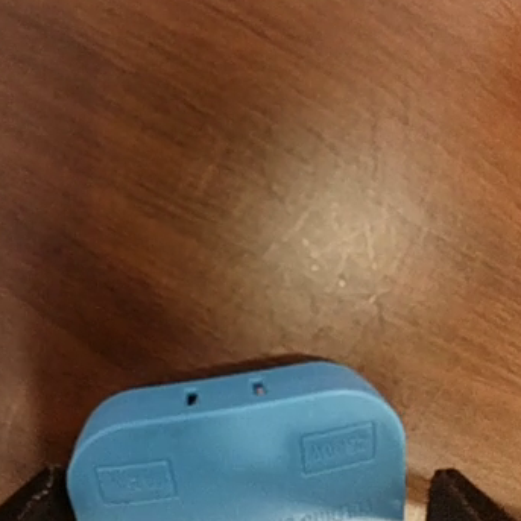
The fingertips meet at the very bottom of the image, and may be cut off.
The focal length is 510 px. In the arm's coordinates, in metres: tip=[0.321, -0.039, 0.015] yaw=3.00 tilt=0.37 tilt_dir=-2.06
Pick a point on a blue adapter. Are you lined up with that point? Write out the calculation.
Blue adapter: at (240, 441)
Going straight down, the gripper lands at: (250, 499)
Gap right in the image ≈ -0.003 m
Gap up in the image ≈ 0.018 m
Image right, in the arm's axes = (cos(yaw), sin(yaw)) = (cos(3.00), sin(3.00)) = (-0.990, 0.141)
Image up, in the arm's axes = (-sin(yaw), cos(yaw)) = (-0.141, -0.990)
Move = gap right × image right + gap up × image up = -0.003 × (-0.990, 0.141) + 0.018 × (-0.141, -0.990) = (0.000, -0.018) m
New position = tip + move = (0.321, -0.039) + (0.000, -0.018) = (0.321, -0.057) m
Distance to move = √(0.000² + (-0.018)²) = 0.018 m
Lined up (within 0.02 m)? 0.018 < 0.02, so yes
